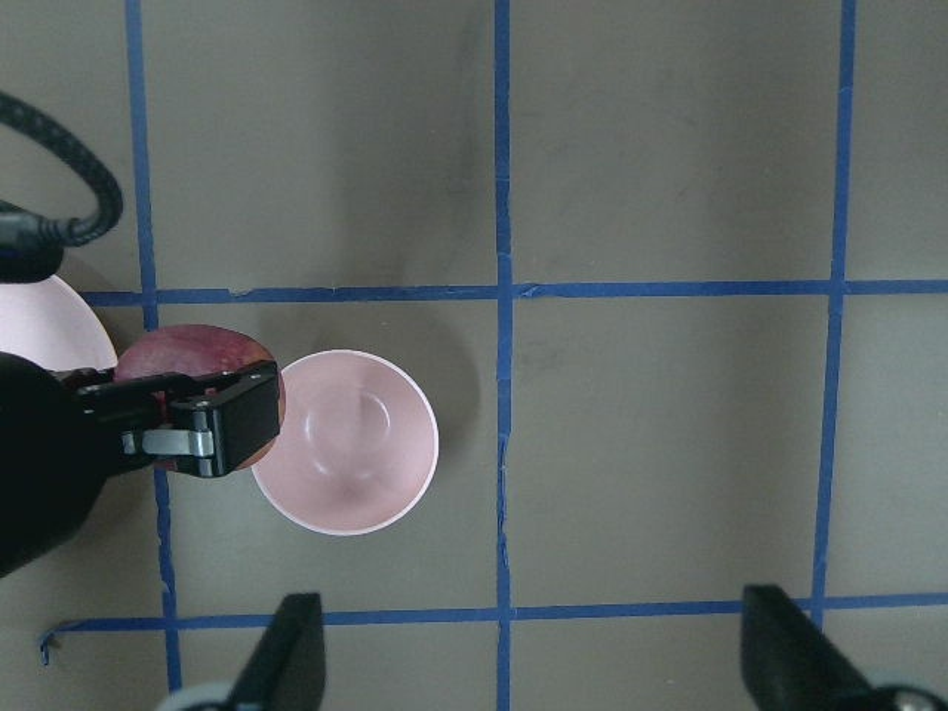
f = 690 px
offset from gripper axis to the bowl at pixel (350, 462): 4.2 in left / 2.1 in down
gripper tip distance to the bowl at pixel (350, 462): 13.9 in
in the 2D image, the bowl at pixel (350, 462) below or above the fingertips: above
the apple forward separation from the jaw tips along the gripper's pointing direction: 5.6 in
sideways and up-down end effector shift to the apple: 5.3 in left / 1.9 in up
